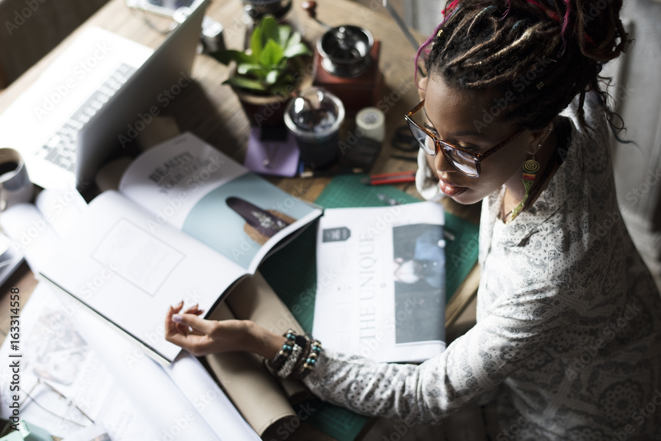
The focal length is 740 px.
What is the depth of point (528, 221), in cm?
93.3
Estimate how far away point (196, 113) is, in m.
1.266
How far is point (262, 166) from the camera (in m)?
1.189
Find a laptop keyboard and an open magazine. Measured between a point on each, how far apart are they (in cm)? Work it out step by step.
Laptop keyboard: at (78, 121), depth ≈ 121.8 cm
Open magazine: at (173, 238), depth ≈ 105.5 cm
Gap across the image ≈ 26.9 cm
Depth gap = 121.8 - 105.5 = 16.3 cm
Total distance = √(gap across the image² + depth gap²) = √(26.9² + 16.3²) = 31.5 cm
